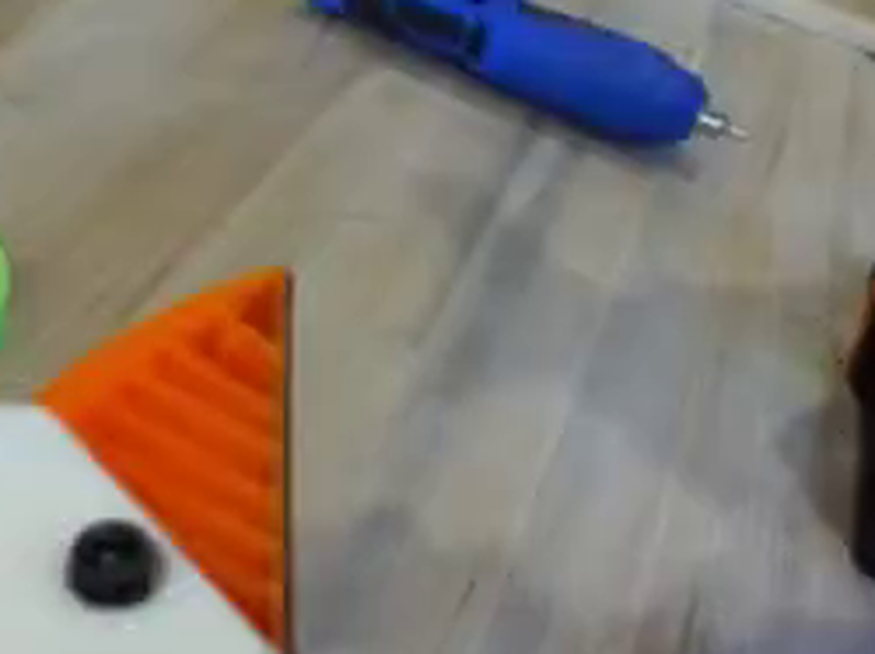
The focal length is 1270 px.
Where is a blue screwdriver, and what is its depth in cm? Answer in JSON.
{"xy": [512, 40], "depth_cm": 60.4}
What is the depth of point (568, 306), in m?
0.498
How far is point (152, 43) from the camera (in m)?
0.604
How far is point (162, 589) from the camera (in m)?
0.119
